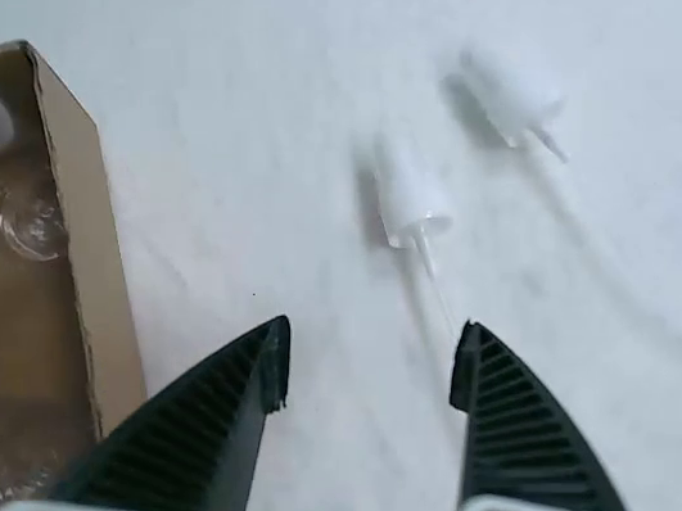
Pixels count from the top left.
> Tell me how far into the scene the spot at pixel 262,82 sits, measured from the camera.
Approximately 252mm
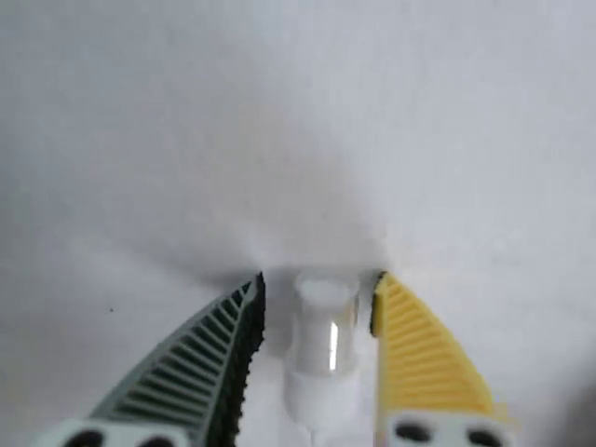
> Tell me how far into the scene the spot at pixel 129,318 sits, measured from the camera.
Approximately 136mm
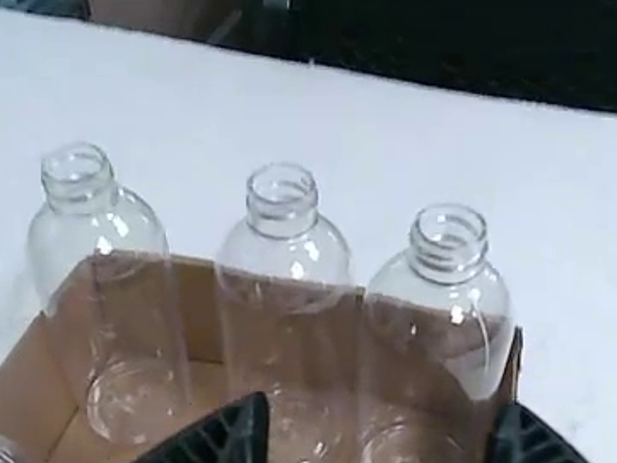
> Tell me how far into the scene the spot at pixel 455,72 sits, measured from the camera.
Approximately 701mm
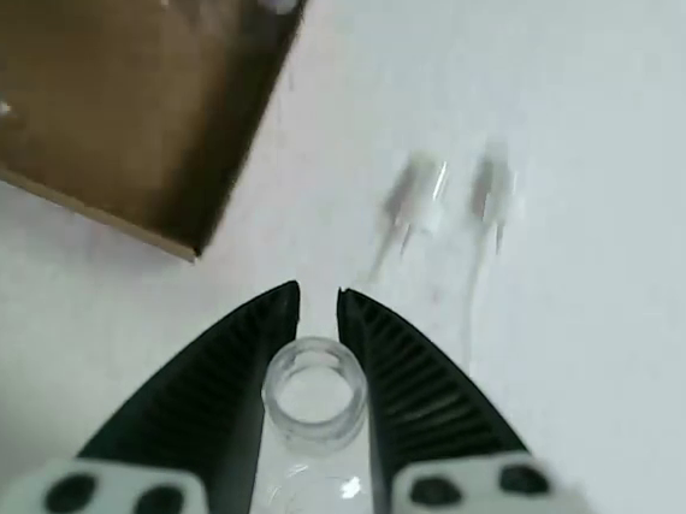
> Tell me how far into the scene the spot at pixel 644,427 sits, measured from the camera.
Approximately 359mm
